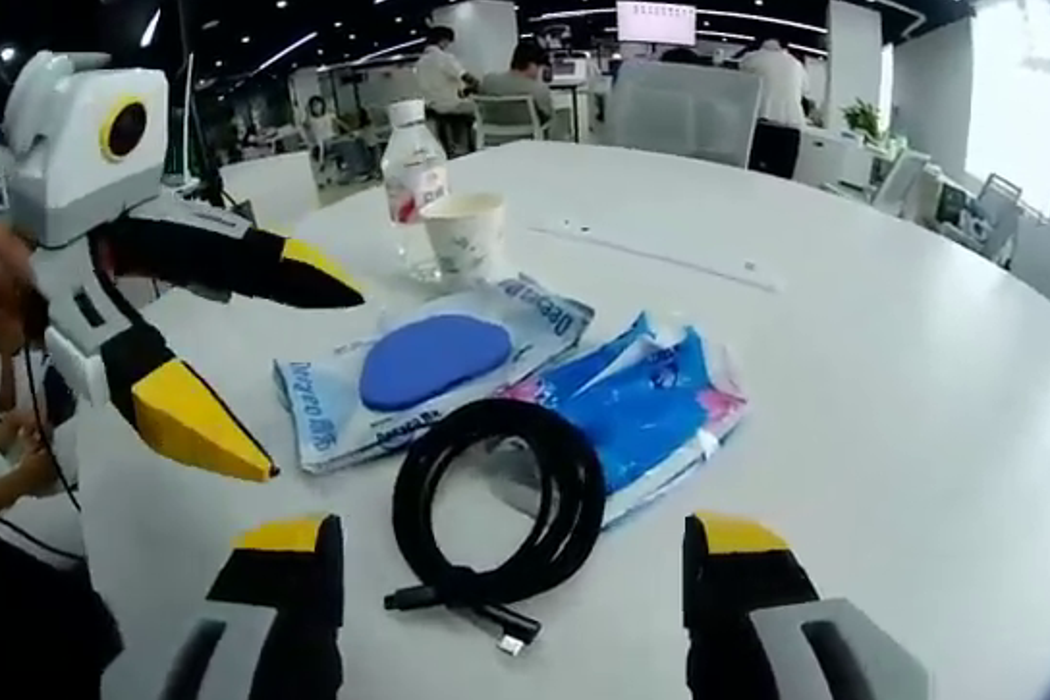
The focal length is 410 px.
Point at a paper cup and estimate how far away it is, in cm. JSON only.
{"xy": [462, 220], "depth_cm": 32.0}
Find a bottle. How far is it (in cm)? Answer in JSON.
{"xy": [415, 159], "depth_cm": 34.2}
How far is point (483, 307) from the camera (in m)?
0.335
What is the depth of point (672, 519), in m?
0.184
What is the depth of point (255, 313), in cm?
39.7
